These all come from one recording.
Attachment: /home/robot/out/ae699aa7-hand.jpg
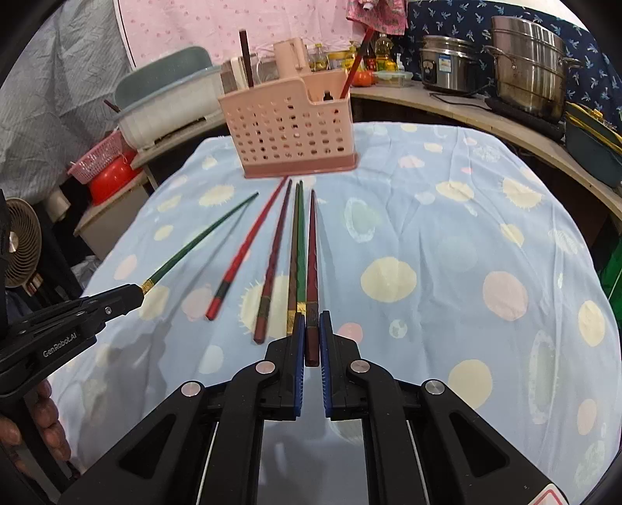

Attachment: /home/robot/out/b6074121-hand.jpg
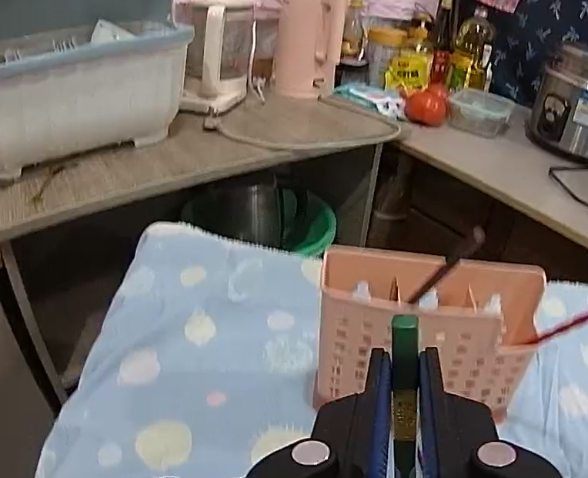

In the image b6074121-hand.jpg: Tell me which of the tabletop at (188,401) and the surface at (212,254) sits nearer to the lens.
That's the tabletop at (188,401).

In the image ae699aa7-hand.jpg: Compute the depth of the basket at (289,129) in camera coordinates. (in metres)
Roughly 0.297 m.

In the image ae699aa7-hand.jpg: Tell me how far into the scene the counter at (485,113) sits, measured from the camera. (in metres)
I'd estimate 0.474 m.

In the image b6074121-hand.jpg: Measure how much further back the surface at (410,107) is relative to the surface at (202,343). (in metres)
Depth difference is 0.552 m.

